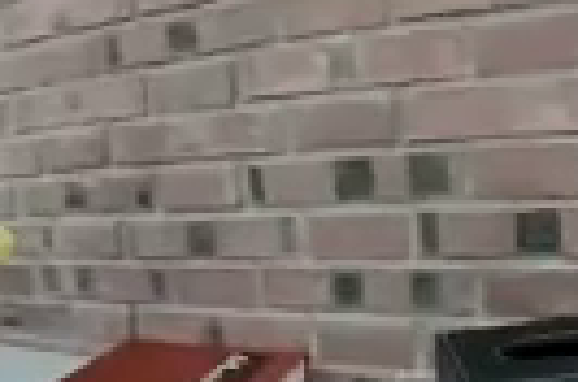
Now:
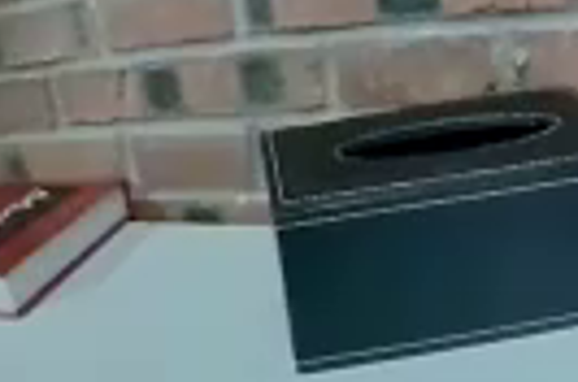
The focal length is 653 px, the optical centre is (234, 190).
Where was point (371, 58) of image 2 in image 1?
[509, 280]
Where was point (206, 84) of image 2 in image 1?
[384, 289]
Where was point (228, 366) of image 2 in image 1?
out of view
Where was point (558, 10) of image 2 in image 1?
out of view
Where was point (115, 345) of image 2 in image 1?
out of view
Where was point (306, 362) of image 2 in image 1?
out of view
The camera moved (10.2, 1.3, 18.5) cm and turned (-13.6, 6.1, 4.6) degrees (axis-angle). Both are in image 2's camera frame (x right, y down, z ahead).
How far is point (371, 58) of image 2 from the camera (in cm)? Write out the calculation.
Same point in image 1: (509, 280)
Lens distortion: too large to triangulate
Estimated depth ≈ 43.1 cm
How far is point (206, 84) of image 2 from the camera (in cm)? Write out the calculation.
Same point in image 1: (384, 289)
Lens distortion: small
Without the rotation = (384, 289) rotated by (13.6, -6.1, -4.6) degrees = (313, 123)
Shift in x = 313 − 206 = 107 px
Pixels from centre = 313 − 234 = 79 px
Depth = (focal length × move right − pixels from centre × move ahead) / shift = (653 × 10.2 − 79 × 18.5) / 107 = (6660.6 − 1461.5) / 107 = 5199.1 / 107 = 48.6 cm
